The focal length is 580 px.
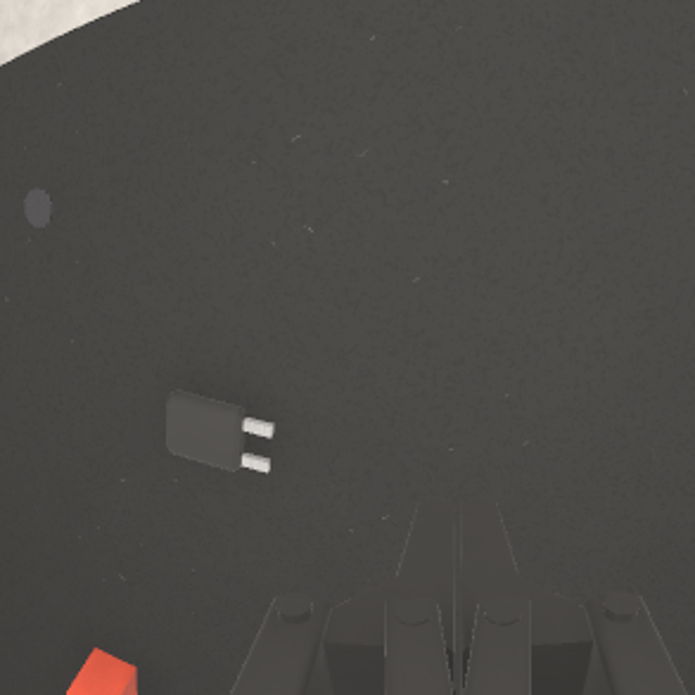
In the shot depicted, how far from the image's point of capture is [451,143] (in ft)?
0.78

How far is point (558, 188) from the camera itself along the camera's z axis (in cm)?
23.6

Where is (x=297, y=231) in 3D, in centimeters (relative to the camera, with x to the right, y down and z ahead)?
(-2.4, -5.3, 26.6)

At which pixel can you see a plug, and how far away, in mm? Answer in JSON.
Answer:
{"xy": [212, 432], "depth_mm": 298}

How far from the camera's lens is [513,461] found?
0.28 metres

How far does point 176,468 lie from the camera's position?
32.9cm

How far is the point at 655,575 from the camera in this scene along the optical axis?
296 millimetres

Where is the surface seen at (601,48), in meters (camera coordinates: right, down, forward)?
(0.107, -0.131, 0.210)

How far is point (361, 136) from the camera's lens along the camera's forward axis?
246 mm

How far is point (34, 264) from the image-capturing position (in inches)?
11.96

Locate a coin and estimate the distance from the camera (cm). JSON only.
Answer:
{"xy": [39, 207], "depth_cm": 28.9}

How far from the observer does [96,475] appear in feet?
1.13
